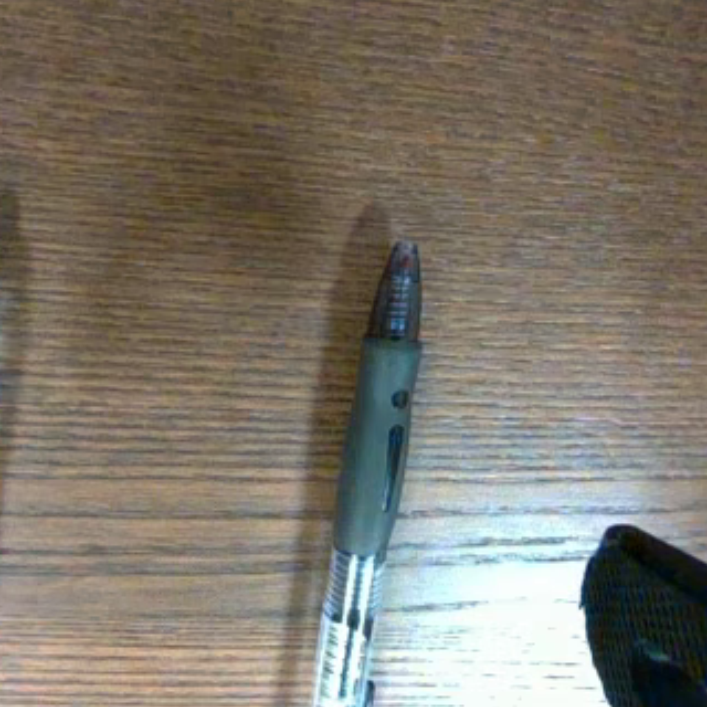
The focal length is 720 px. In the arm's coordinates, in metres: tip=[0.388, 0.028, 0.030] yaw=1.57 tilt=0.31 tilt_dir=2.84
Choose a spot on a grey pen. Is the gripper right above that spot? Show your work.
Grey pen: at (378, 425)
Going straight down, the gripper lands at: (226, 459)
Gap right in the image ≈ 0.026 m
Gap up in the image ≈ 0.009 m
Image right, in the arm's axes = (cos(yaw), sin(yaw)) = (cos(1.57), sin(1.57)) = (0.001, 1.000)
Image up, in the arm's axes = (-sin(yaw), cos(yaw)) = (-1.000, 0.001)
Move = gap right × image right + gap up × image up = 0.026 × (0.001, 1.000) + 0.009 × (-1.000, 0.001) = (-0.009, 0.026) m
Target = tip + move = (0.388, 0.028) + (-0.009, 0.026) = (0.379, 0.054) m
Length of the move = √((-0.009)² + 0.026²) = 0.028 m
Lined up (within 0.02 m)? 0.028 ≥ 0.02, so no
